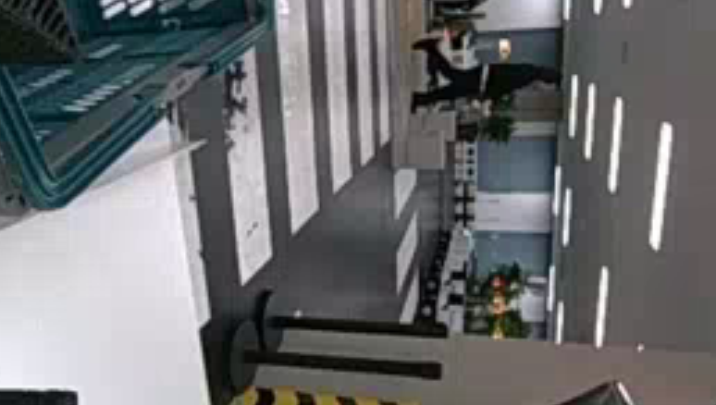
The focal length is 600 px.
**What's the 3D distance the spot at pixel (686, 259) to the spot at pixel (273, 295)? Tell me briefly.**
I'd say 393 centimetres.

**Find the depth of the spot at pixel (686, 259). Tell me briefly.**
The depth is 533 centimetres.

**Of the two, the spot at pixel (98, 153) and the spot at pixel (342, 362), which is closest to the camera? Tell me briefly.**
That's the spot at pixel (98, 153).

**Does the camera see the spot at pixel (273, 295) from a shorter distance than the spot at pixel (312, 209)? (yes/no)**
yes

